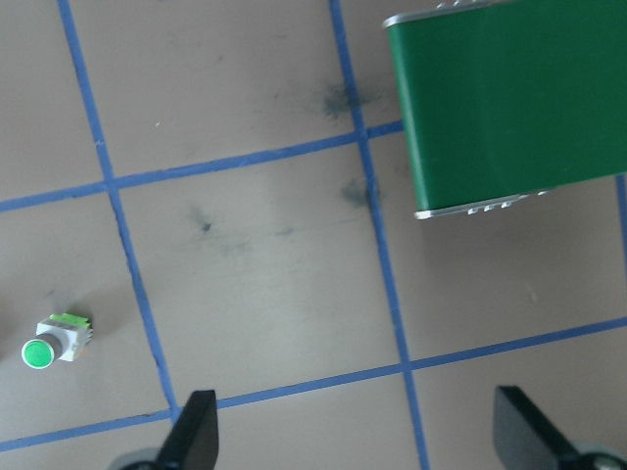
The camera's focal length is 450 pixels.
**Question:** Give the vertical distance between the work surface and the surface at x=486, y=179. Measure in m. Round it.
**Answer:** 0.07 m.

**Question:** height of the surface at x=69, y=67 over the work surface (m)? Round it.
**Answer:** 0.00 m.

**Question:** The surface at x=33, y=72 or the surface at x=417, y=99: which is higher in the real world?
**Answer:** The surface at x=417, y=99.

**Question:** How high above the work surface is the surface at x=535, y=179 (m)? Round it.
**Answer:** 0.07 m.

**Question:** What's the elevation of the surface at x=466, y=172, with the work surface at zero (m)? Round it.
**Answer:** 0.07 m.

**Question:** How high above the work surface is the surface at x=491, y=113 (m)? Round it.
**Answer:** 0.07 m.

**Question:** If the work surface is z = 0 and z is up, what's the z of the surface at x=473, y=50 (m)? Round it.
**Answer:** 0.07 m.

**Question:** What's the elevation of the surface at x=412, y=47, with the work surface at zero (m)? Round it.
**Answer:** 0.07 m.

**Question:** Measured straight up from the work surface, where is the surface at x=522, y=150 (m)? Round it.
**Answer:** 0.07 m.

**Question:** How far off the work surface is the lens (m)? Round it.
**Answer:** 0.44 m.

